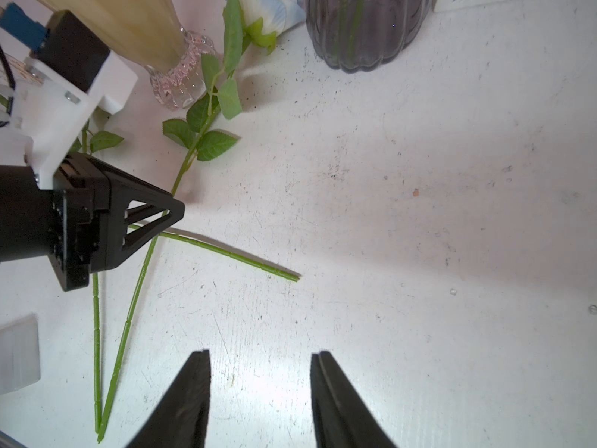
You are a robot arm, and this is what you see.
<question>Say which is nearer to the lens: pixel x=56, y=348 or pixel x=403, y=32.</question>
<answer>pixel x=403, y=32</answer>
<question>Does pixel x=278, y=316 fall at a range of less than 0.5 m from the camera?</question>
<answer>yes</answer>
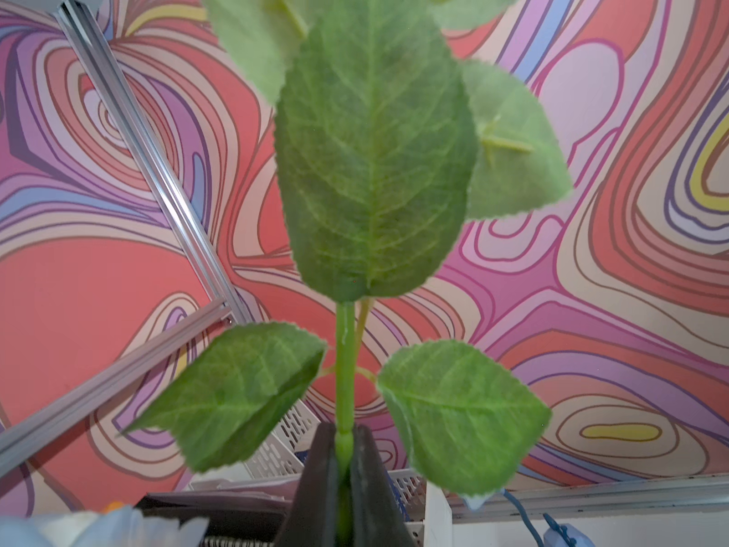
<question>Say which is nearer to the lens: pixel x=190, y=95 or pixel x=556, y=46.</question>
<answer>pixel x=556, y=46</answer>
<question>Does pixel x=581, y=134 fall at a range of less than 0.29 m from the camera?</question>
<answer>no</answer>
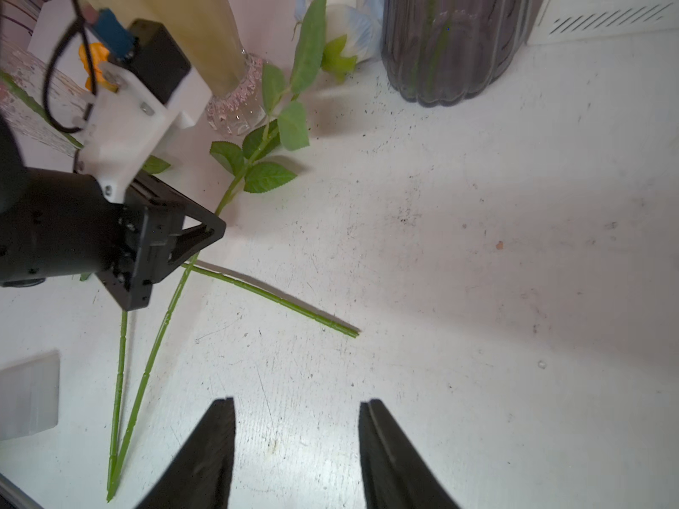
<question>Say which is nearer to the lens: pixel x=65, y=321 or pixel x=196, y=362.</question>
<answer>pixel x=196, y=362</answer>
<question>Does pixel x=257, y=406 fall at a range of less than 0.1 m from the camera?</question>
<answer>no</answer>
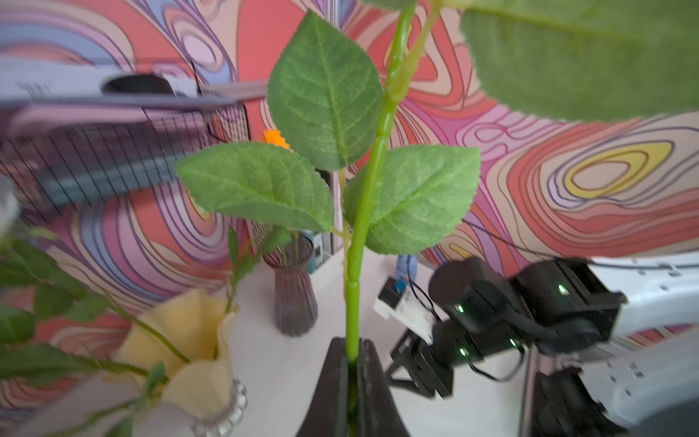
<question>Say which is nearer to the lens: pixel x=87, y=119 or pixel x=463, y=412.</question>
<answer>pixel x=87, y=119</answer>
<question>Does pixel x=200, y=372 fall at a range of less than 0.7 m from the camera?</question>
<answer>yes</answer>
